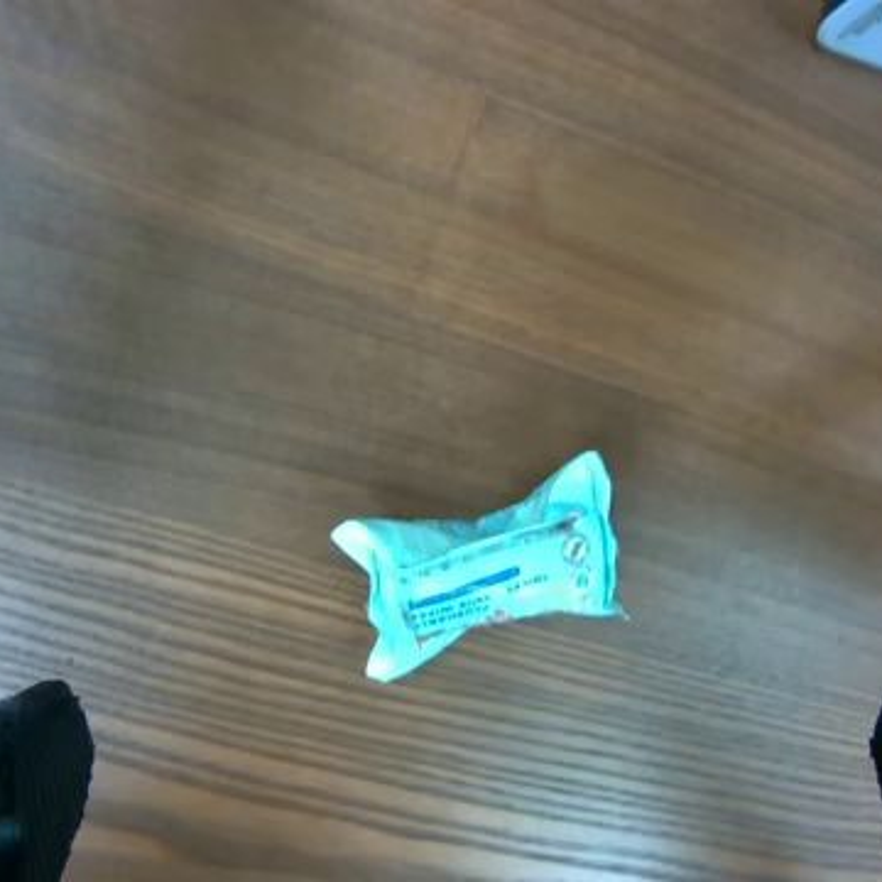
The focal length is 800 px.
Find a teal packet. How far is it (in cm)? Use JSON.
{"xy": [515, 564], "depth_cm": 33.6}
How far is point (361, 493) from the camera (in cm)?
36.1
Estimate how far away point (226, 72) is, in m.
0.326
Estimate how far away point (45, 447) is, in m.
0.324
